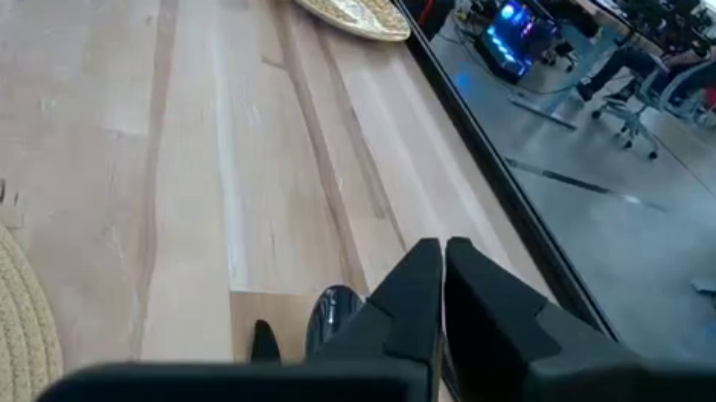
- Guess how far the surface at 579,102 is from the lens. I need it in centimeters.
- about 344.4 cm
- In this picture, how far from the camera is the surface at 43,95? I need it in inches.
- about 11.3 in
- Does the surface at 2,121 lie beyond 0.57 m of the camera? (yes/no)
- no
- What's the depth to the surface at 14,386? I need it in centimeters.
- about 18.5 cm
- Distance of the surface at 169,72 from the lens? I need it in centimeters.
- about 36.0 cm
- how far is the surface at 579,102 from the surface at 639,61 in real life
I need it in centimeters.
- about 47.1 cm
